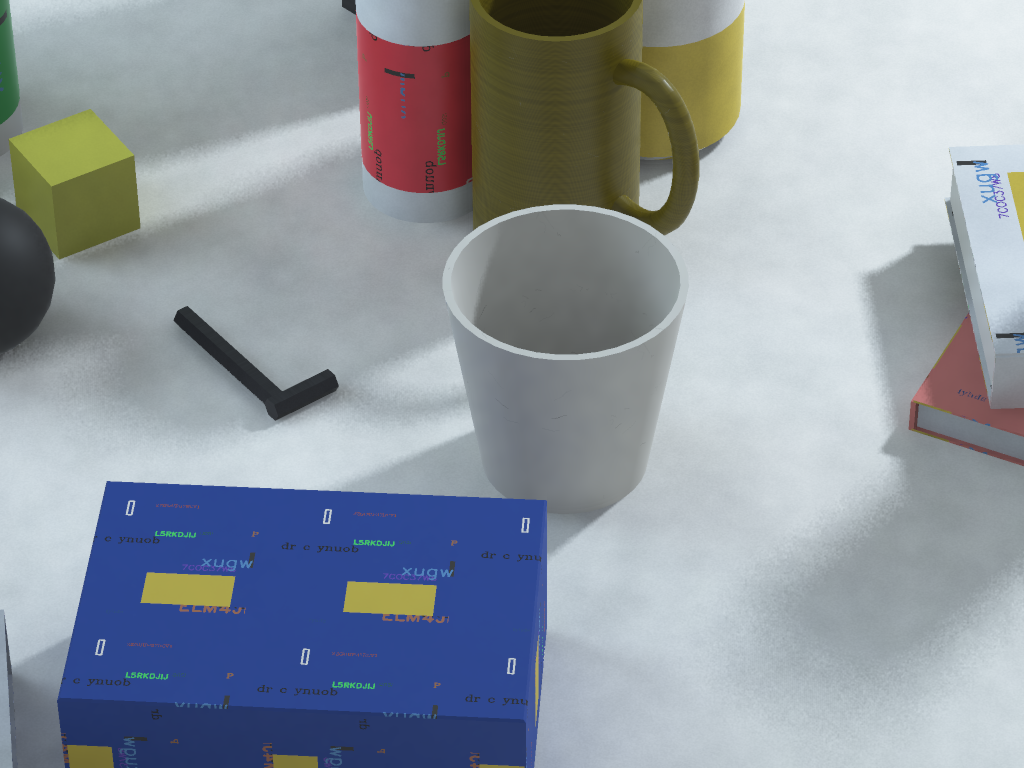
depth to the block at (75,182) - 1.46m
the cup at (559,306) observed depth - 1.39m
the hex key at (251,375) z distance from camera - 1.41m
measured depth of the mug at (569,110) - 1.41m
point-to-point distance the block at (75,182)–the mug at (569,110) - 0.20m
